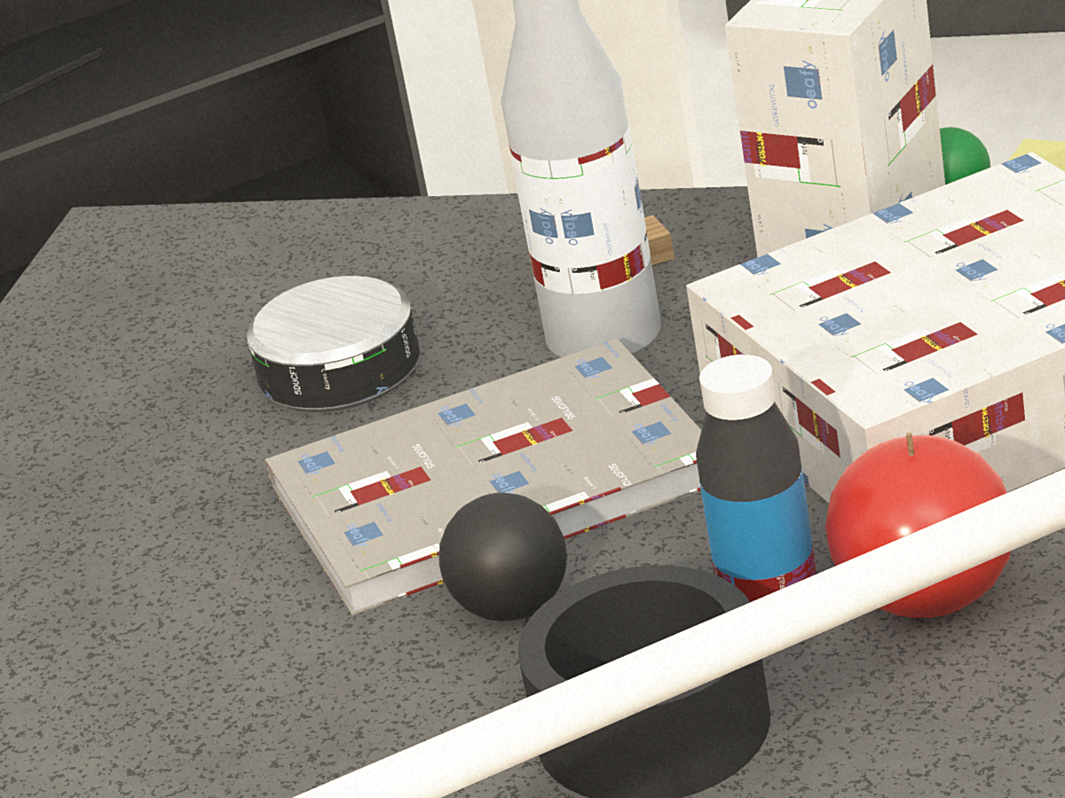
Range to the bottle seen at (752,481)? (in feet)
Answer: 4.0
Answer this for the image: the ball seen at (502,556) closer to the camera than pixel (994,154)? True or false?
Answer: True.
What's the depth to the can seen at (334,343)? (in feet)
Answer: 4.8
When you look at this picture and think about how far things are from the camera, which would you say is nearer, pixel (518,59) or pixel (500,127)?
Answer: pixel (518,59)
How far away from the viewer does pixel (437,119) sit? (in feet)
Answer: 10.7
Camera-to-pixel (708,579) range? (in feet)
Answer: 4.0
